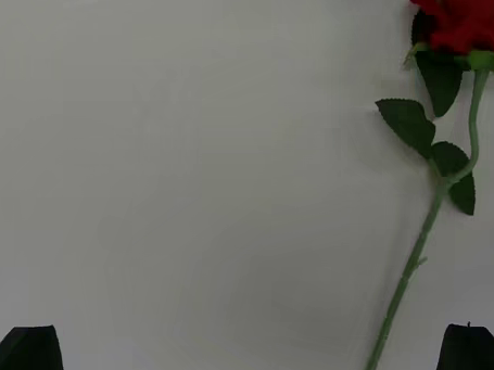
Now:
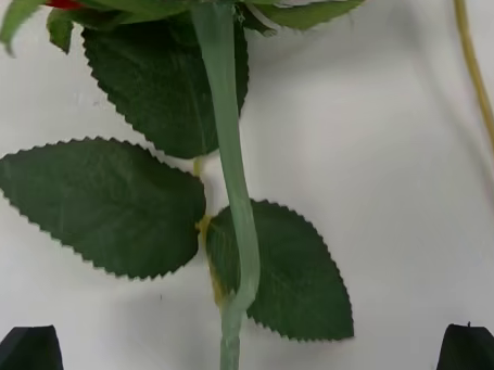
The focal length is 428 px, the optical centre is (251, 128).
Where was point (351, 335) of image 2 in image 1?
[472, 214]
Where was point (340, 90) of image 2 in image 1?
[493, 101]
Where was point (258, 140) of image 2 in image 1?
[456, 116]
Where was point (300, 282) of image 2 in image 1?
[460, 183]
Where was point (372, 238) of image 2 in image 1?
[491, 169]
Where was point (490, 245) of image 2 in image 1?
out of view
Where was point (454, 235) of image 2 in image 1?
out of view
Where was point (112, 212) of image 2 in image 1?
[417, 130]
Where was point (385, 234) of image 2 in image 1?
out of view
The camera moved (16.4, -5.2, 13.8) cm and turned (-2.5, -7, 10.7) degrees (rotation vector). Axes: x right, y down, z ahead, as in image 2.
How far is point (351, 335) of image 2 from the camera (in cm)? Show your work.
In image 1: (472, 214)
Lens distortion: small
Without the rotation = (472, 214) rotated by (2.5, 7, -10.7) degrees = (553, 150)
Shift in x = 553 − 351 = 202 px
Pixels from centre = 553 − 251 = 302 px
Depth = (focal length × move right − pixels from centre × move ahead) / shift = (428 × 16.4 − 302 × 13.8) / 202 = (7019.2 − 4167.6) / 202 = 2851.6 / 202 = 14.1 cm
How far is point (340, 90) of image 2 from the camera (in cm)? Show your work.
In image 1: (493, 101)
Lens distortion: small
Without the rotation = (493, 101) rotated by (2.5, 7, -10.7) degrees = (557, 26)
Shift in x = 557 − 340 = 217 px
Pixels from centre = 557 − 251 = 306 px
Depth = (focal length × move right − pixels from centre × move ahead) / shift = (428 × 16.4 − 306 × 13.8) / 217 = (7019.2 − 4222.8) / 217 = 2796.4 / 217 = 12.9 cm
